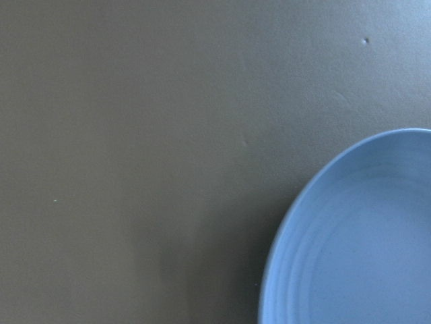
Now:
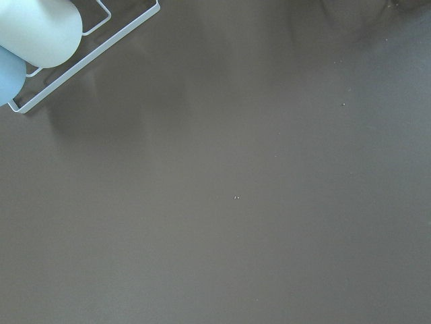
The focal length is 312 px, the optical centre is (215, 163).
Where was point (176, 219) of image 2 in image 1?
out of view
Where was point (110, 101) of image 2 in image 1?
out of view
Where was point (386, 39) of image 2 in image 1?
out of view
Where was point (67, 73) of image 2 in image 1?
out of view
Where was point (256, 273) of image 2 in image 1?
[52, 137]
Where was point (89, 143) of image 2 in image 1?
out of view
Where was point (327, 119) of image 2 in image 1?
out of view
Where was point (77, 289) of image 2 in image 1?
out of view
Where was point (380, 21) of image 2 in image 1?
out of view
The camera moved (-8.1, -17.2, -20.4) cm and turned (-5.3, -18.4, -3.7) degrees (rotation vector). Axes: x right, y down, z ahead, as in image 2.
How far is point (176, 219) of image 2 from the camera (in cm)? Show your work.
Same point in image 1: out of view, so can't triangulate
Depth ~ 39.8 cm
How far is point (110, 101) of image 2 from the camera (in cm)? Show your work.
Same point in image 1: out of view, so can't triangulate
Depth ~ 40.1 cm
